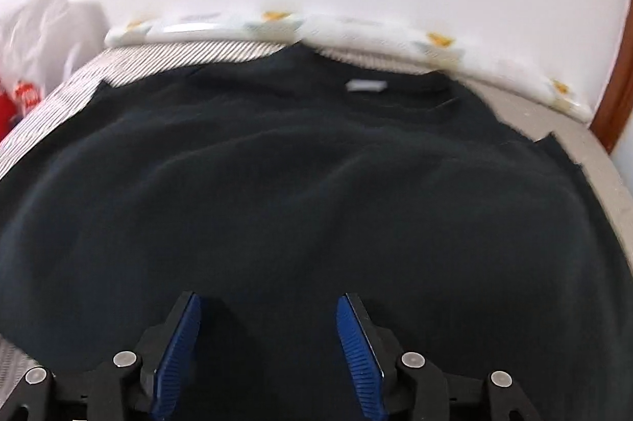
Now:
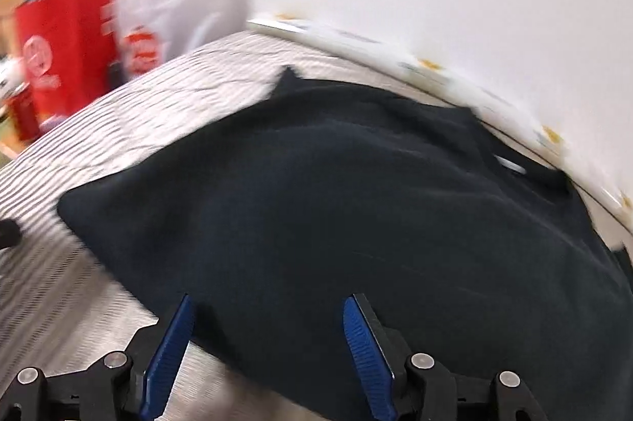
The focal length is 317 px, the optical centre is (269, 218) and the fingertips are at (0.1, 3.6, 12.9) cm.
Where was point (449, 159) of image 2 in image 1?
[276, 107]
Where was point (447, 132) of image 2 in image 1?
[271, 80]
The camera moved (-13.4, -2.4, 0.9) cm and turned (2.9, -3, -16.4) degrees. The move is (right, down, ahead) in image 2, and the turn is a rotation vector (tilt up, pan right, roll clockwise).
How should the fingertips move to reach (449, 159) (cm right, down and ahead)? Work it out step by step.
Same point in image 1: (276, 107)
Lens distortion: too large to triangulate
Depth ≈ 26.2 cm
Right of the camera ≈ 17.2 cm
Down from the camera ≈ -5.6 cm
Offset = (right, down, depth) - fingertips = (17.2, -5.6, 26.2) - (0.1, 3.6, 12.9) = (17.1, -9.2, 13.3) cm
Would closing now pinch that exact spot? no
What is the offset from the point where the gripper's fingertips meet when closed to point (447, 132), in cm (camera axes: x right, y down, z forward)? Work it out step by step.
Same point in image 1: (271, 80)
Lens distortion: too large to triangulate
Depth ≈ 27.8 cm
Right of the camera ≈ 18.2 cm
Down from the camera ≈ -8.8 cm
Offset = (right, down, depth) - fingertips = (18.2, -8.8, 27.8) - (0.1, 3.6, 12.9) = (18.1, -12.4, 14.9) cm
Would closing now pinch that exact spot? no
